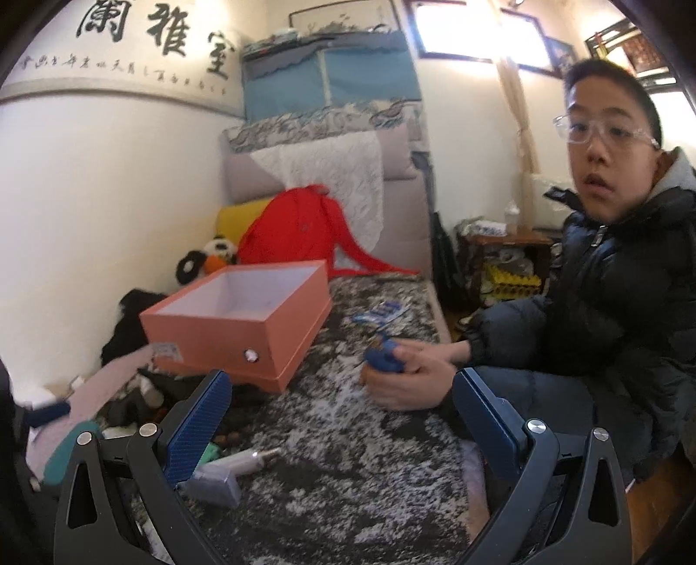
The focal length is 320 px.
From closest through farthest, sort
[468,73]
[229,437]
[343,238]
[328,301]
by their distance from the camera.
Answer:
[229,437] → [328,301] → [343,238] → [468,73]

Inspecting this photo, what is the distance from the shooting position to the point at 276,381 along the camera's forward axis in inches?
15.35

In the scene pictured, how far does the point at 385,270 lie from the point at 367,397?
751mm

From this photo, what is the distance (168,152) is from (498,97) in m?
1.896

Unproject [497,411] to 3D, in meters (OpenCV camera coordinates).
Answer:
(0.042, 0.031, 0.066)

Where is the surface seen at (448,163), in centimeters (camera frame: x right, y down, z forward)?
(62.1, -82.0, 150.8)

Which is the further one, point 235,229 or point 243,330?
point 235,229

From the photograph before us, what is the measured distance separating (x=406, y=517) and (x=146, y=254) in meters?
0.935

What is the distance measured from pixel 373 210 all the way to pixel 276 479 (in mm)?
985

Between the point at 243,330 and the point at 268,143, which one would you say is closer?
the point at 243,330

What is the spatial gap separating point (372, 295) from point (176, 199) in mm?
776

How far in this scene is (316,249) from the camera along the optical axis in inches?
36.06

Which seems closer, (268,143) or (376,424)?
(376,424)

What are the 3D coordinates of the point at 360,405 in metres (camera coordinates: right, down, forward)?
(0.019, 0.142, 0.355)

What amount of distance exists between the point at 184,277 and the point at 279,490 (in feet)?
2.682

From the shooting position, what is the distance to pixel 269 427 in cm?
32.3

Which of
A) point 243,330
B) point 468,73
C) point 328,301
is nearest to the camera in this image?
point 243,330

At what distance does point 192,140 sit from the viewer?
0.891 m

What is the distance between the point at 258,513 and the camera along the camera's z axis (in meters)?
0.201

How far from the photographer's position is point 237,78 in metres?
1.082

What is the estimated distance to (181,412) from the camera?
66mm

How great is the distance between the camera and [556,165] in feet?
4.481

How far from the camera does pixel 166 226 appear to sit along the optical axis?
0.809m
